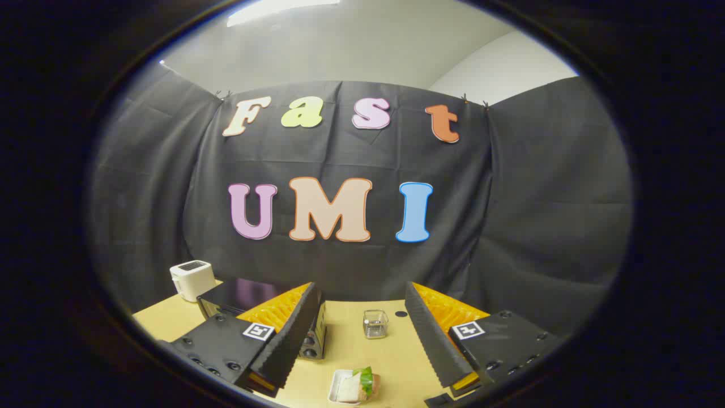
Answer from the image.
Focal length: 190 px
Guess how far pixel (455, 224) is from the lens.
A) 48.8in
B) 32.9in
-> B
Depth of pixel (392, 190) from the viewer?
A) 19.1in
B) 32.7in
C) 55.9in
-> B
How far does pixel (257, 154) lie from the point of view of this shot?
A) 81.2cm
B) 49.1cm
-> A
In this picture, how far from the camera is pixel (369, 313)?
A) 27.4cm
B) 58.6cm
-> B
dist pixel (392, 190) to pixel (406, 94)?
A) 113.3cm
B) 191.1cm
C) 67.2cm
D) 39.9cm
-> C
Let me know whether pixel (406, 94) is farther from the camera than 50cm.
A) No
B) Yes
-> B
